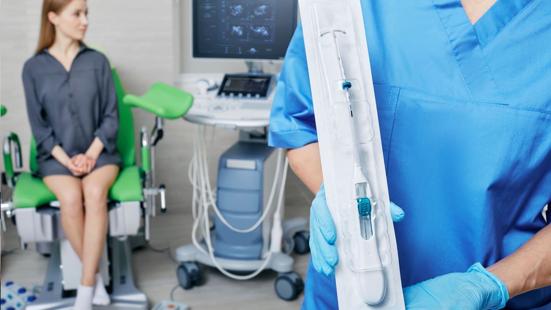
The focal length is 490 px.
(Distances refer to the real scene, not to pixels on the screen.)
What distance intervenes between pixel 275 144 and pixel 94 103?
5.15 feet

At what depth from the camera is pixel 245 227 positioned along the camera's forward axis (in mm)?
2217

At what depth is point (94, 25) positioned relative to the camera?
2.55 metres

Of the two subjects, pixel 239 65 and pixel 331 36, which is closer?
pixel 331 36

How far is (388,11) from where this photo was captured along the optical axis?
0.71 metres

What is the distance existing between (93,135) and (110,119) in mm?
101

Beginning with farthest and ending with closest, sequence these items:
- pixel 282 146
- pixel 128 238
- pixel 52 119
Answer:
pixel 128 238 → pixel 52 119 → pixel 282 146

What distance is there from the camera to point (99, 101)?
2.17 meters

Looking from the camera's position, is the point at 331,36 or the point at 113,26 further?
the point at 113,26

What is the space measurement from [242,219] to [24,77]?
1.12 m

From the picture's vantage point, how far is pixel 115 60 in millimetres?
2643

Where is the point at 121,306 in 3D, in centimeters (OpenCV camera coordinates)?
(-63, 62, 200)

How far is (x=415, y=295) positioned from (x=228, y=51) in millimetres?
1900

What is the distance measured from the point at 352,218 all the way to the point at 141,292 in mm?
1678

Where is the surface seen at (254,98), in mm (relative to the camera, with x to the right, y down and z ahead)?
(-95, -260, 2236)

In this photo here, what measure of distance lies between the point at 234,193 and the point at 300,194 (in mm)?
1117

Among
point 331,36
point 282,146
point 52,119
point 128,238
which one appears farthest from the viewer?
point 128,238

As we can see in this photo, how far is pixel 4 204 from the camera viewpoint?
1.86 m

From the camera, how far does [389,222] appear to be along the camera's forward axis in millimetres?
606

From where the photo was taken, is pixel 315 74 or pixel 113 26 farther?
pixel 113 26

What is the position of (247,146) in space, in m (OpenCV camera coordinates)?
(-0.13, -0.04, 2.33)

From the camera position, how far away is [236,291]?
2252 millimetres

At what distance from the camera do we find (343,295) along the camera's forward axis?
0.60 metres
